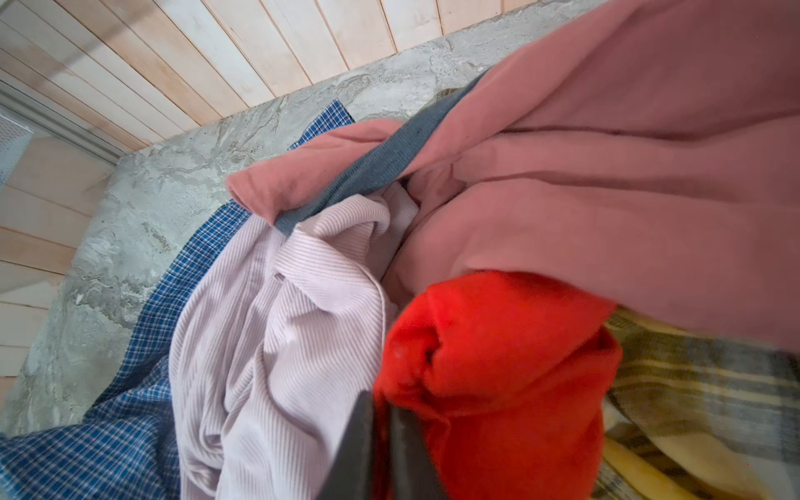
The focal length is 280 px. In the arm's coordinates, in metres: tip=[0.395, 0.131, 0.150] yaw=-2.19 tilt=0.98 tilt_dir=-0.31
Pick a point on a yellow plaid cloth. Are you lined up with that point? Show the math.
Yellow plaid cloth: at (693, 390)
Going straight down, the gripper lands at: (382, 404)
Gap right in the image: about 0.111 m
Gap up in the image: about 0.002 m
Image right, in the arm's axes = (cos(yaw), sin(yaw)) = (cos(-2.19), sin(-2.19)) = (-0.580, -0.814)
Image up, in the arm's axes = (-sin(yaw), cos(yaw)) = (0.814, -0.580)
Move = gap right * image right + gap up * image up = 0.111 * (-0.580, -0.814) + 0.002 * (0.814, -0.580) = (-0.063, -0.092) m
Target = tip + move = (0.395, 0.131) + (-0.063, -0.092) = (0.332, 0.039) m
Length of the move = sqrt((-0.063)^2 + (-0.092)^2) = 0.112 m
Lined up (within 0.02 m)? 0.112 >= 0.02, so no
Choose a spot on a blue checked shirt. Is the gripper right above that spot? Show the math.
Blue checked shirt: at (129, 432)
Going straight down, the gripper lands at: (382, 404)
Gap right in the image: about -0.229 m
Gap up in the image: about -0.023 m
Image right, in the arm's axes = (cos(yaw), sin(yaw)) = (cos(-2.19), sin(-2.19)) = (-0.580, -0.814)
Image up, in the arm's axes = (-sin(yaw), cos(yaw)) = (0.814, -0.580)
Move = gap right * image right + gap up * image up = -0.229 * (-0.580, -0.814) + (-0.023) * (0.814, -0.580) = (0.114, 0.200) m
Target = tip + move = (0.395, 0.131) + (0.114, 0.200) = (0.509, 0.331) m
Length of the move = sqrt(0.114^2 + 0.200^2) = 0.230 m
Lined up (within 0.02 m)? 0.230 >= 0.02, so no
